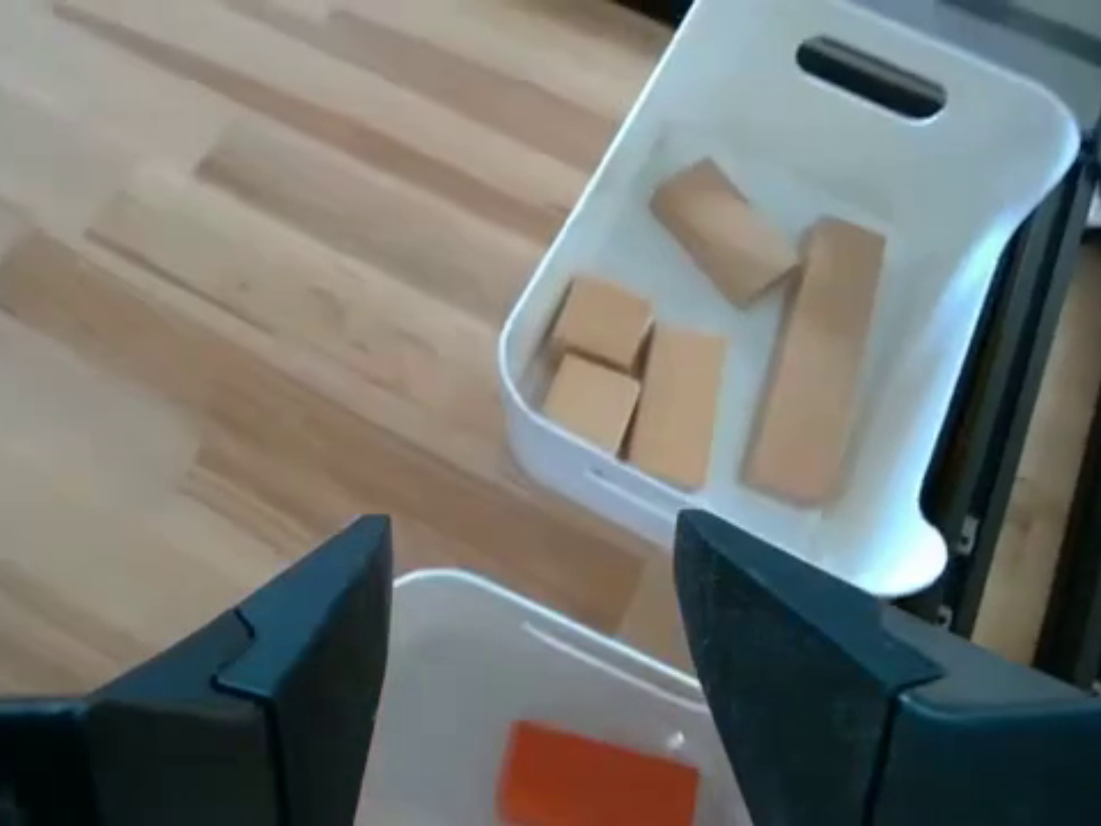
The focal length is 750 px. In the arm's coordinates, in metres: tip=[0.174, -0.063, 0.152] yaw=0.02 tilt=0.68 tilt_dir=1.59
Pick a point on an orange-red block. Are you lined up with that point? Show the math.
Orange-red block: at (606, 772)
Going straight down, the gripper lands at: (504, 612)
Gap right in the picture ≈ 0.034 m
Gap up in the picture ≈ -0.050 m
Picture right, in the arm's axes = (cos(yaw), sin(yaw)) = (cos(0.02), sin(0.02)) = (1.000, 0.020)
Picture up, in the arm's axes = (-sin(yaw), cos(yaw)) = (-0.020, 1.000)
Move = gap right × picture right + gap up × picture up = 0.034 × (1.000, 0.020) + (-0.050) × (-0.020, 1.000) = (0.035, -0.049) m
Target = tip + move = (0.174, -0.063) + (0.035, -0.049) = (0.209, -0.112) m
Distance to move = √(0.035² + (-0.049)²) = 0.060 m
Lined up (within 0.02 m)? 0.060 ≥ 0.02, so no
